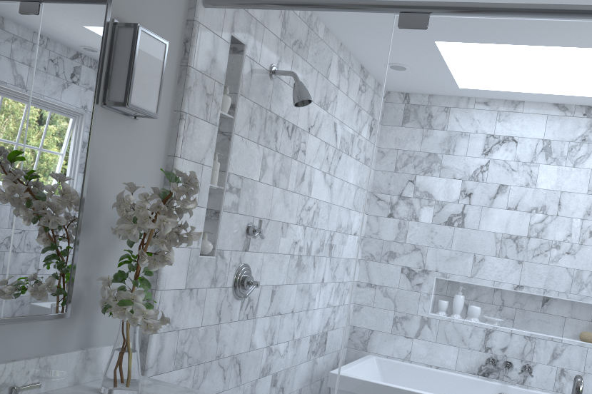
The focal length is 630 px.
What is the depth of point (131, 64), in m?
1.942
